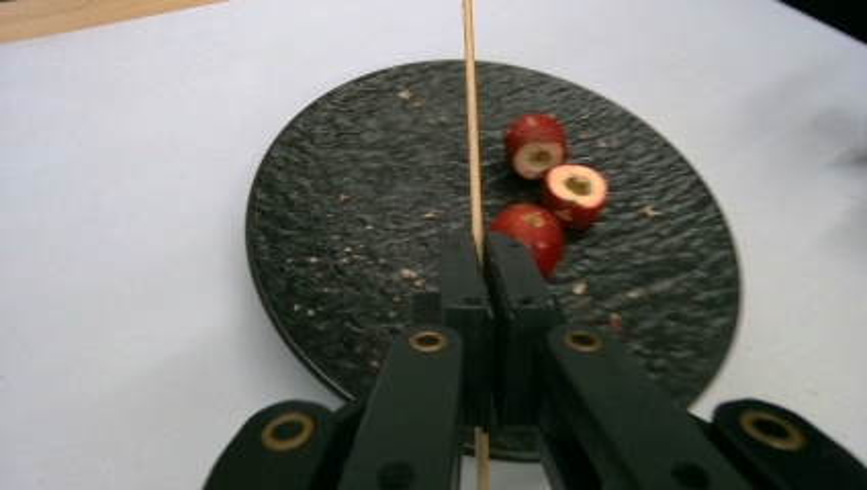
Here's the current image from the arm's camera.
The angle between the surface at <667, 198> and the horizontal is 19°.
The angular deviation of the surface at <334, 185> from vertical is 77°.
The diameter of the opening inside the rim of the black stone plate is 19 cm.
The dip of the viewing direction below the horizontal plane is 54°.
